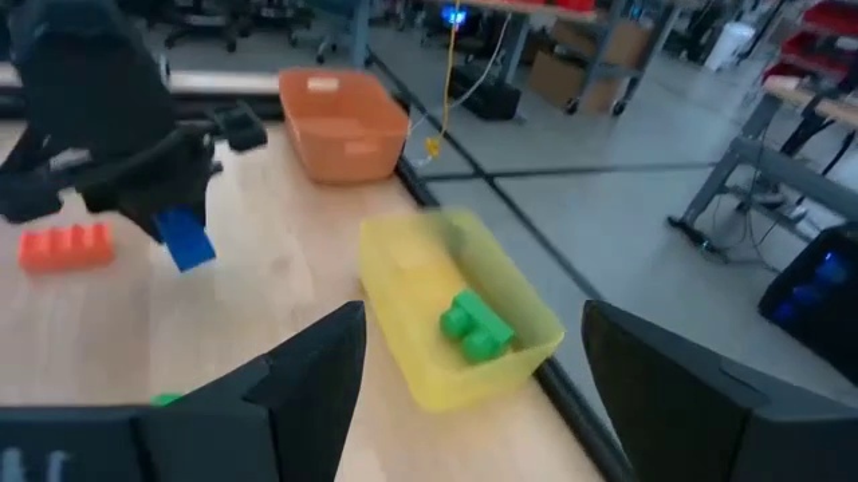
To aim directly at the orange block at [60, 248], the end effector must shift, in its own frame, down.
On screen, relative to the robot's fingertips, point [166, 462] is lower.
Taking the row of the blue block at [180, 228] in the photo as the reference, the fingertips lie below it.
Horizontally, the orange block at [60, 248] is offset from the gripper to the left.
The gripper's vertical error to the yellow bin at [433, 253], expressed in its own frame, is 121 mm down.
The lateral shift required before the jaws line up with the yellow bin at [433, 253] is 9 mm left.
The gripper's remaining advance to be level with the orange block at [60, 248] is 247 mm.
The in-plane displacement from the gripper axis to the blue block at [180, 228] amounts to 226 mm left and 61 mm down.
